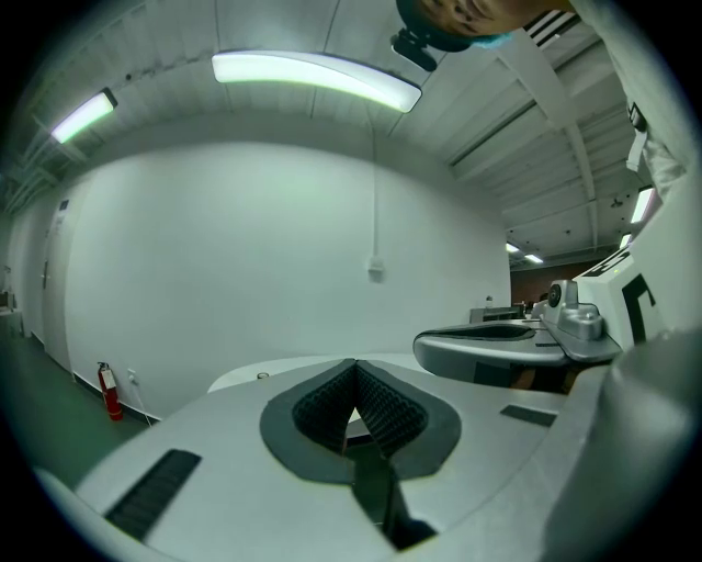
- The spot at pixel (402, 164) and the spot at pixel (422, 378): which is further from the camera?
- the spot at pixel (402, 164)
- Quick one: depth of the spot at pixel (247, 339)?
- 0.820m
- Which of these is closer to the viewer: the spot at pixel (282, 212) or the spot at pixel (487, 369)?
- the spot at pixel (487, 369)
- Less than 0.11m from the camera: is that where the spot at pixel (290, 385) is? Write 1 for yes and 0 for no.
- 1
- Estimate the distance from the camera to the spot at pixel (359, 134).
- 1.196m
